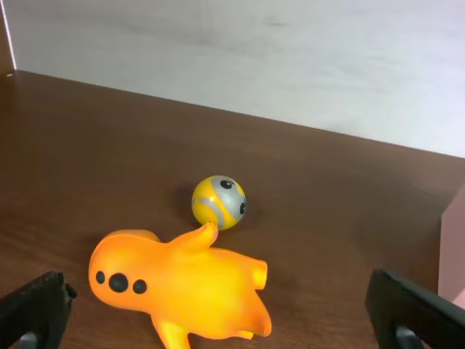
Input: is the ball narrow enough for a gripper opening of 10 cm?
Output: Yep
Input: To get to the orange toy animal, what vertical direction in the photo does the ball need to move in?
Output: Down
